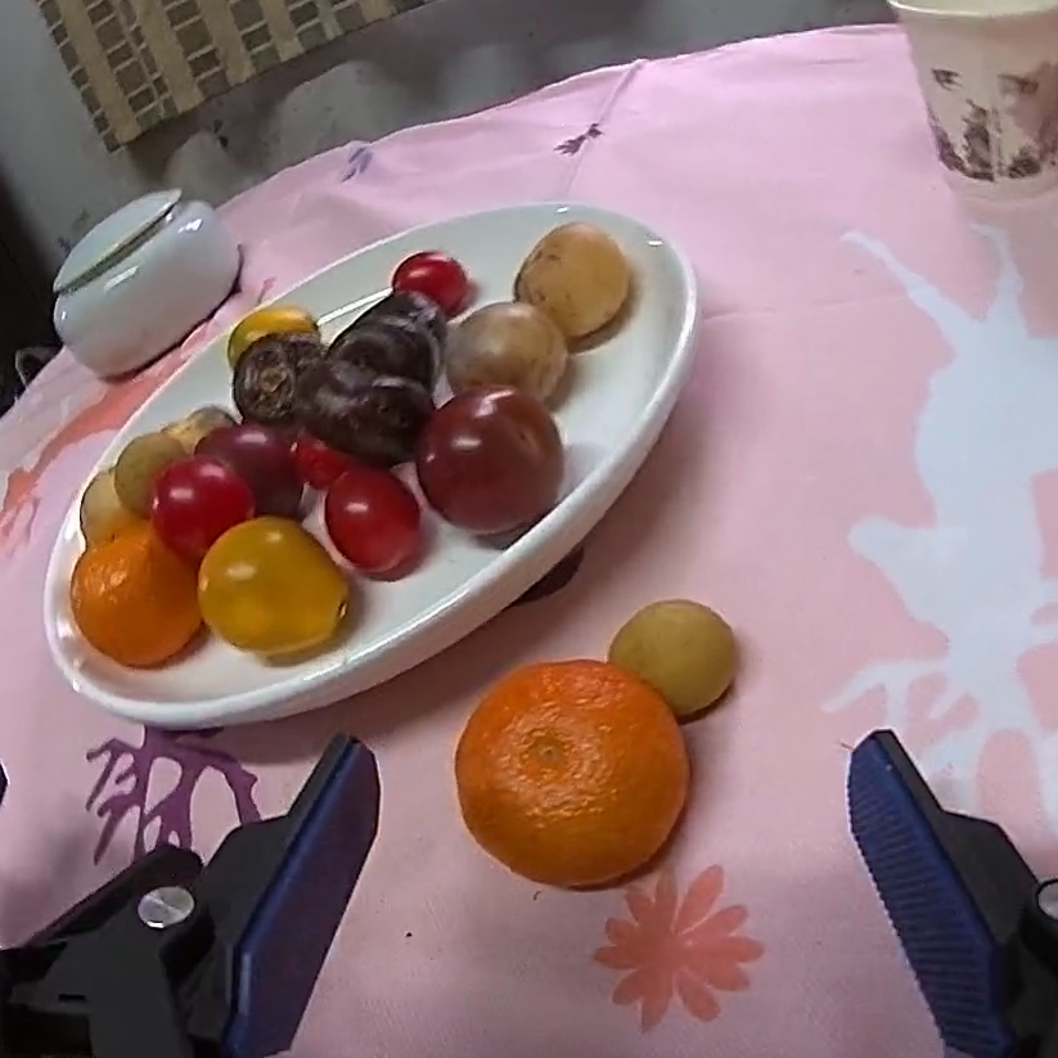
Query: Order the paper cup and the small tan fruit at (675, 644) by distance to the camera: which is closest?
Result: Closer: the small tan fruit
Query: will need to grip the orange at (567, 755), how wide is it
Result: 0.045 m wide.
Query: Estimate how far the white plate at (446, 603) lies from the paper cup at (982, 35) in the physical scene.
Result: Estimated: 0.260 m.
